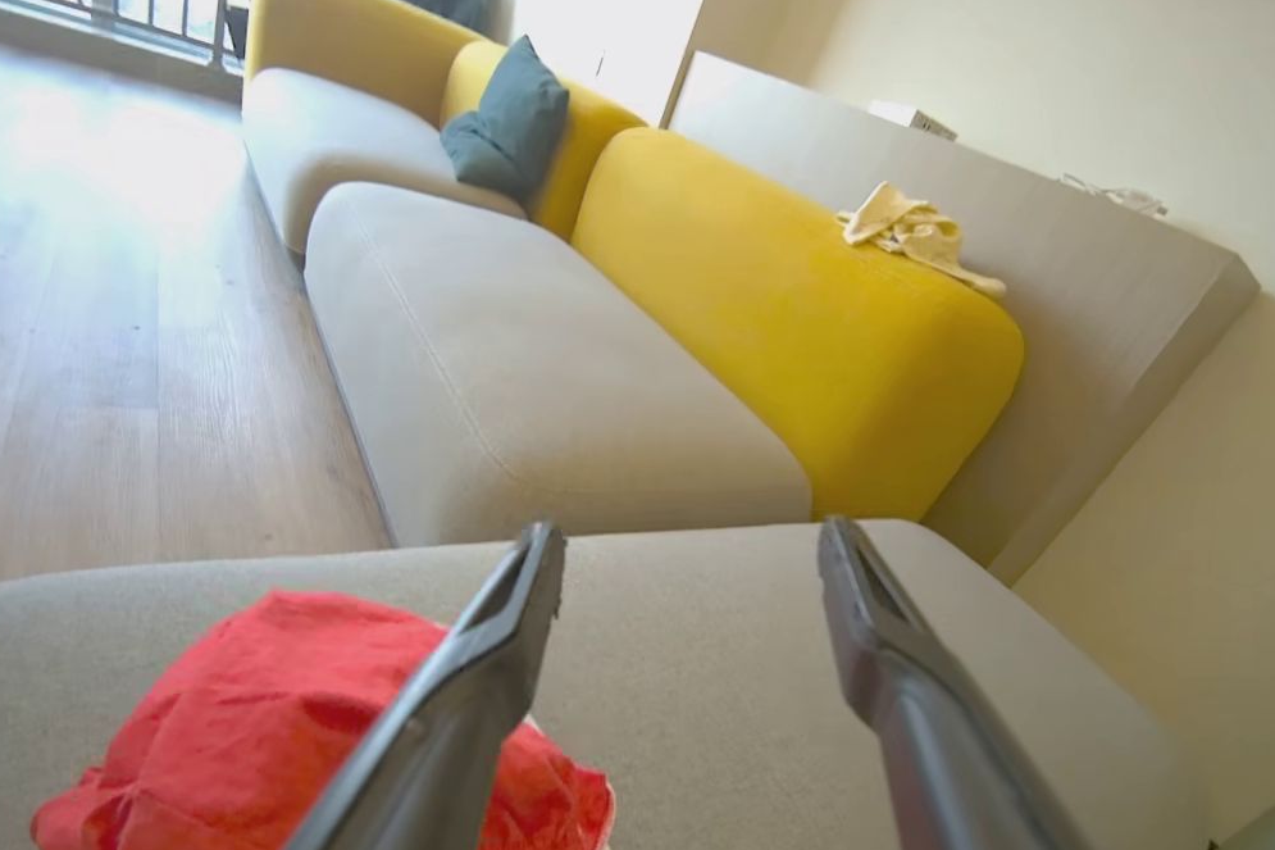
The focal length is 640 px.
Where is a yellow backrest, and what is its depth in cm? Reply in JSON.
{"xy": [847, 339], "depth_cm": 95.7}
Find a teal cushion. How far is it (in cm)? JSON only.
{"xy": [500, 140], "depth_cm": 159.7}
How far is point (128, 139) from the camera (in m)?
1.92
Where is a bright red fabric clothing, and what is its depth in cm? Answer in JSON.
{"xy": [176, 819], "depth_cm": 19.4}
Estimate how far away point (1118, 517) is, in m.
1.17
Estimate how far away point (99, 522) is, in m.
0.82
